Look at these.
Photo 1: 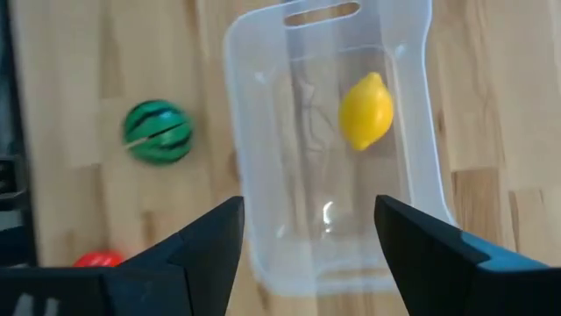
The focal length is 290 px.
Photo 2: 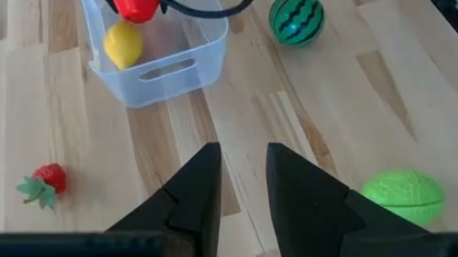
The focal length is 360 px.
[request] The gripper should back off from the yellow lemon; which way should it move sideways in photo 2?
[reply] right
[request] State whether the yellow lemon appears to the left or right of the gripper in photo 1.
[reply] right
